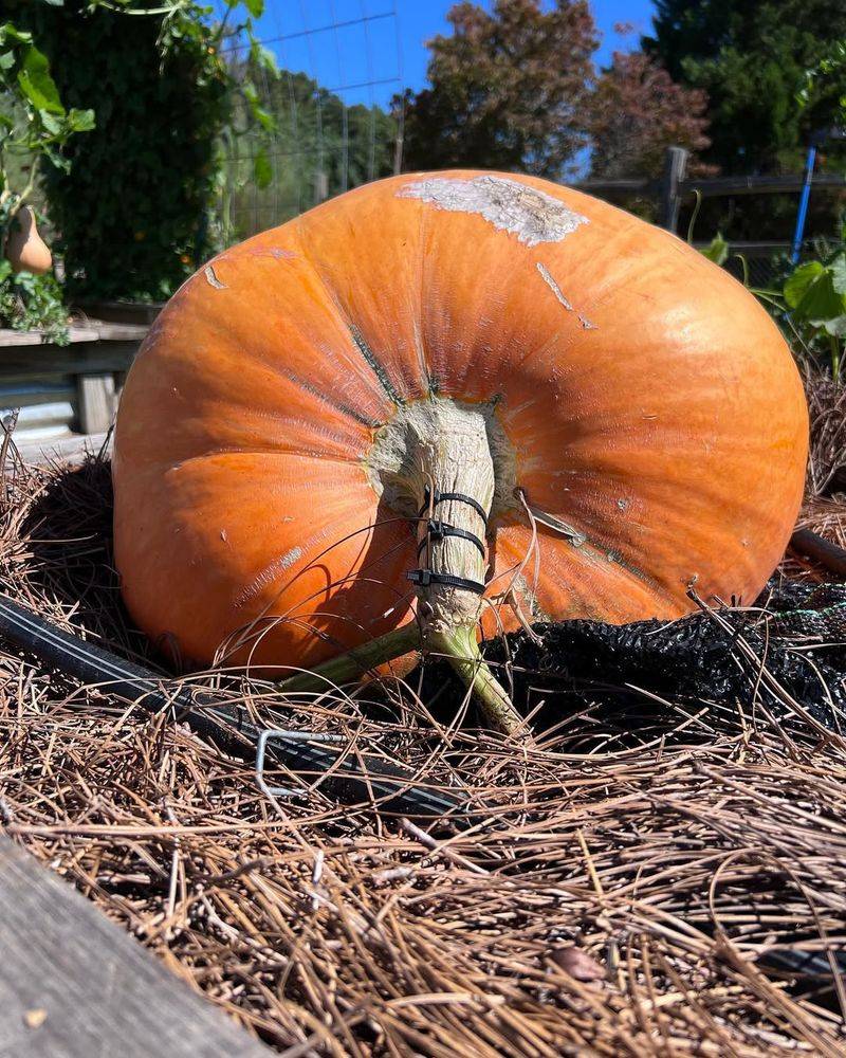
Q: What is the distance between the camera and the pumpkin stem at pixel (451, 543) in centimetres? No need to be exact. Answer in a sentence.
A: As far as I can tell, the pumpkin stem at pixel (451, 543) is 74cm from the camera.
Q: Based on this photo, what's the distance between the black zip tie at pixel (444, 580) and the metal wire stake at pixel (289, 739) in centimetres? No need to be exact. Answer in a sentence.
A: Between the black zip tie at pixel (444, 580) and the metal wire stake at pixel (289, 739), the distance is 13cm.
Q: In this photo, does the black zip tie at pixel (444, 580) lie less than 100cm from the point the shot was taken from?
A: yep
